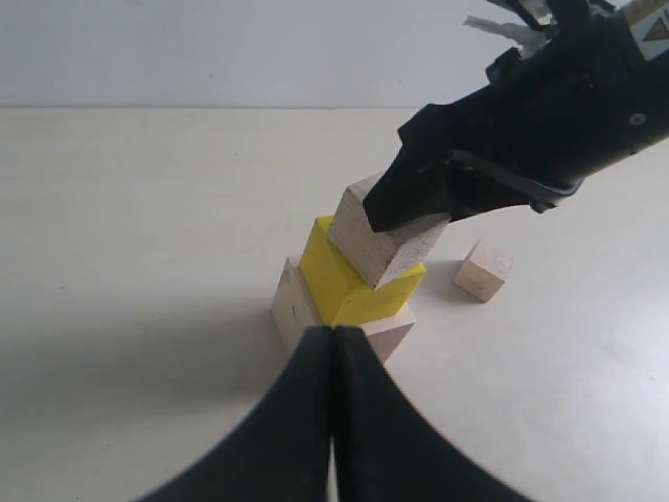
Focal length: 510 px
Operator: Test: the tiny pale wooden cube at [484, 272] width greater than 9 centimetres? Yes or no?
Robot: No.
